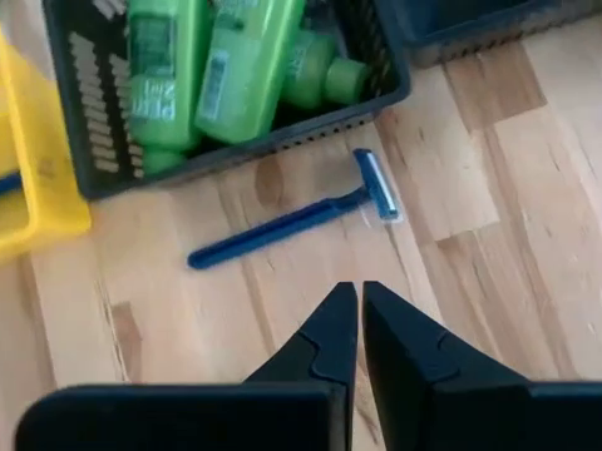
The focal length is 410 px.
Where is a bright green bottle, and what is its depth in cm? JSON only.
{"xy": [326, 77], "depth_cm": 20.3}
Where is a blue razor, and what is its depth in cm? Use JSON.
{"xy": [374, 192], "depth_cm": 20.1}
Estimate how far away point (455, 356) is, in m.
0.065
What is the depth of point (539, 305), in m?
0.200
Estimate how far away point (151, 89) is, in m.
0.193
